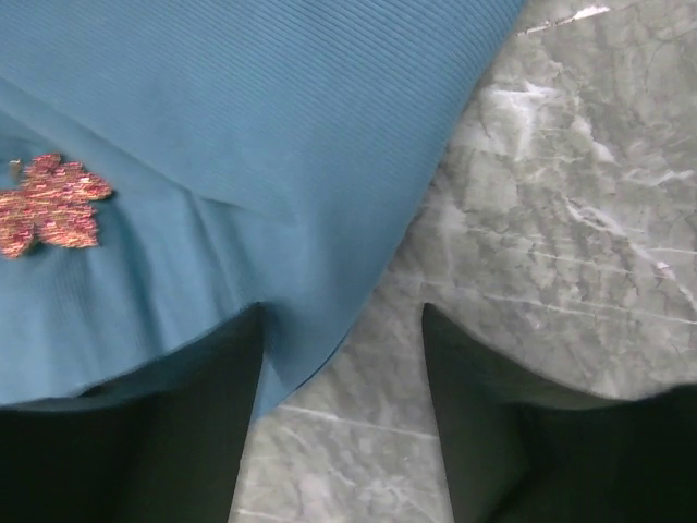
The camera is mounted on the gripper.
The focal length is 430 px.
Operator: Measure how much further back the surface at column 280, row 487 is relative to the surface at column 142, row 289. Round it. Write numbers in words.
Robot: four centimetres
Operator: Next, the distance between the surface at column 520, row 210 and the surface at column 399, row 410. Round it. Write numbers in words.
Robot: ten centimetres
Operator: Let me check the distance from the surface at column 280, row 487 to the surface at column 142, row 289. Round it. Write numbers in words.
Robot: twelve centimetres
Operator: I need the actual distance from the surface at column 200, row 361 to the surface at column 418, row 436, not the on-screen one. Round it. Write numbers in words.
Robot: twelve centimetres
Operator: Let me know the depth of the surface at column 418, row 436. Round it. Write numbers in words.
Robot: eighteen centimetres
